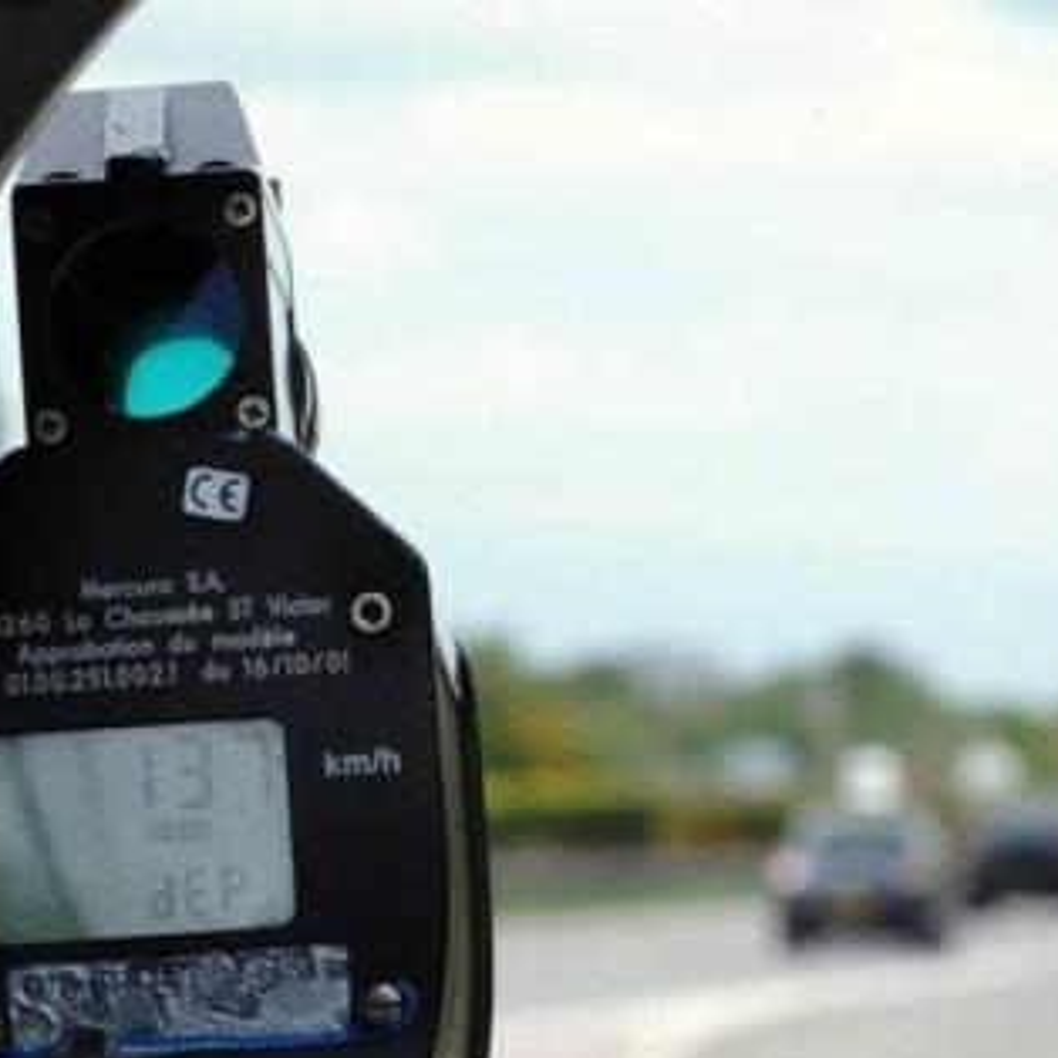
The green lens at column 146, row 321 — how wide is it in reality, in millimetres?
Roughly 40 mm.
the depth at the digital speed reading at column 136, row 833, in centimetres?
127.5 cm or so.
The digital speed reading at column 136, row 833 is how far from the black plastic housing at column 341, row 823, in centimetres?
I get 4.2 cm.
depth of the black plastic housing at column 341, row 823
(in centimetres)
Its depth is about 127.0 cm.
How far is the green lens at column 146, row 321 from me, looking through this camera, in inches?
It's 50.7 in away.
